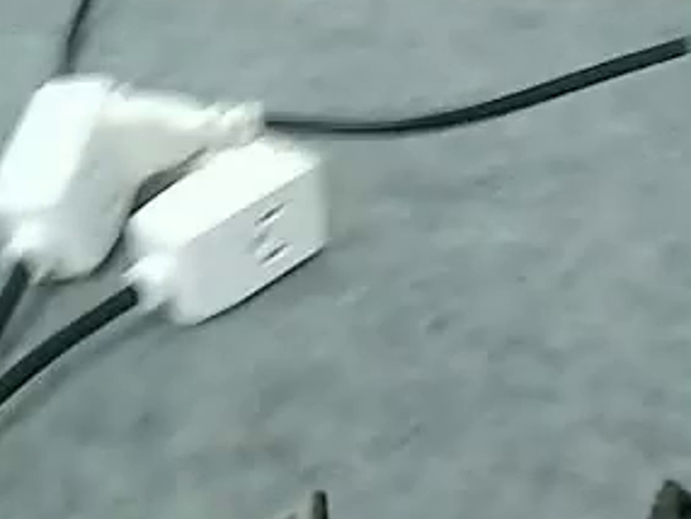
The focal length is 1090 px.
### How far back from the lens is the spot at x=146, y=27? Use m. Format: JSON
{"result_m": 0.394}

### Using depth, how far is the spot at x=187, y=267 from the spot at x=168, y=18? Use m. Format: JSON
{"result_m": 0.164}

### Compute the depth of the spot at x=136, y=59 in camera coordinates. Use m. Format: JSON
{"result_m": 0.375}

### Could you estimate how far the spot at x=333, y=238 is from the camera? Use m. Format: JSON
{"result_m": 0.308}

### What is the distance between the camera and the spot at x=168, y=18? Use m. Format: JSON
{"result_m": 0.400}

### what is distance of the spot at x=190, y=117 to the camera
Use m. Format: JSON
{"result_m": 0.292}

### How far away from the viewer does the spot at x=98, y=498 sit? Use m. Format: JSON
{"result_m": 0.233}

